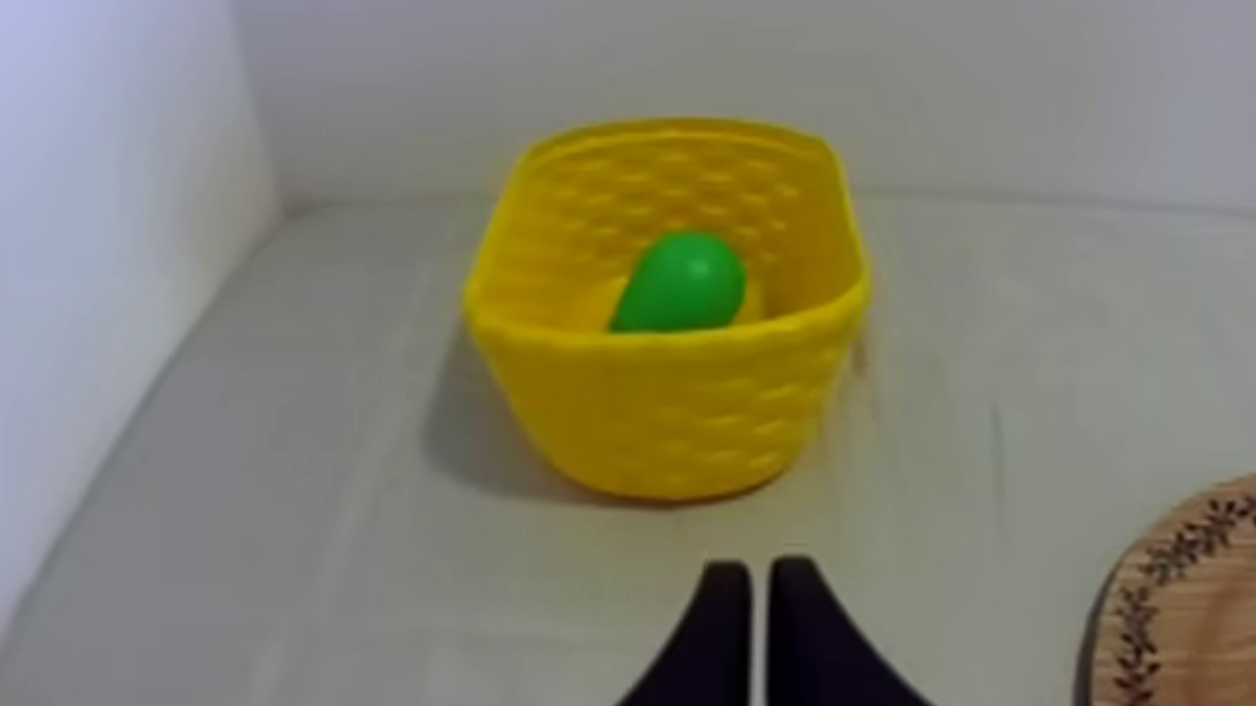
I'm wondering whether the yellow basket is less wide than 0.08 m.
a. No
b. Yes
Answer: a. No
Give me the depth of the yellow basket.
a. 0.233 m
b. 0.422 m
c. 0.129 m
Answer: b. 0.422 m
